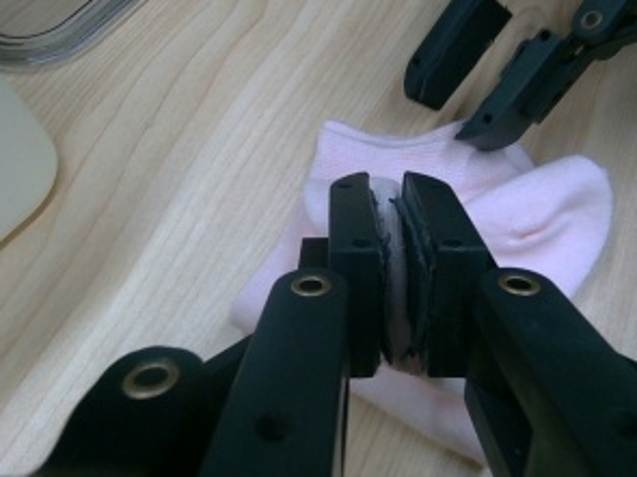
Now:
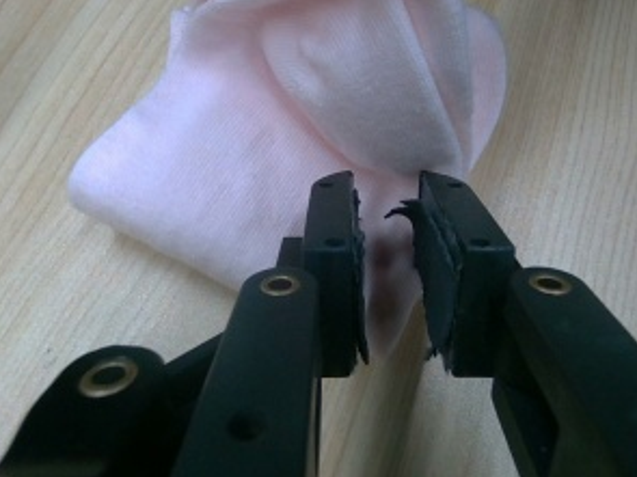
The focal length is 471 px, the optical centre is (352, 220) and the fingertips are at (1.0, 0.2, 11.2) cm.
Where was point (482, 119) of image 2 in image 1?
[582, 249]
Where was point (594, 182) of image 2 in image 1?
out of view
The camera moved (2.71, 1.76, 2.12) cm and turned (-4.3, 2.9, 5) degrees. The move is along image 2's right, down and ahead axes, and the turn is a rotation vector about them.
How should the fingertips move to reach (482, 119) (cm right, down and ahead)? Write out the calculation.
In image 1: (582, 249)
Lens distortion: small
Without the rotation = (582, 249) rotated by (4.3, -2.9, -5) degrees = (553, 195)
Shift in y = 195 - 119 = 76 px
Pixels from centre = 195 - 220 = -25 px
Depth = (focal length * move down - pixels from centre * move ahead) / shift = (471 * 1.76 - (-25) * 2.12) / 76 = (828.96 - (-53)) / 76 = 881.96 / 76 = 11.6 cm
Right of the camera = (x - centre x) * depth / focal length = (482 - 352) * 11.6 / 471 = 3.2 cm
Down from the camera = (y - centre y) * depth / focal length = (119 - 220) * 11.6 / 471 = -2.5 cm
Offset = (right, down, depth) - fingertips = (3.2, -2.5, 11.6) - (1.0, 0.2, 11.2) = (2.2, -2.7, 0.4) cm
Between the fingers? no
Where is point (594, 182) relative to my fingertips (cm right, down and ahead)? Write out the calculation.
In image 1: out of view, so can't triangulate
Depth by eye: about 12.6 cm
Right of the camera = (x - centre x) * depth / focal length = (594 - 352) * 12.6 / 471 = 6.5 cm
Down from the camera = (y - centre y) * depth / focal length = (182 - 220) * 12.6 / 471 = -1.0 cm
Offset = (right, down, depth) - fingertips = (6.5, -1.0, 12.6) - (1.0, 0.2, 11.2) = (5.5, -1.2, 1.4) cm
Between the fingers? no
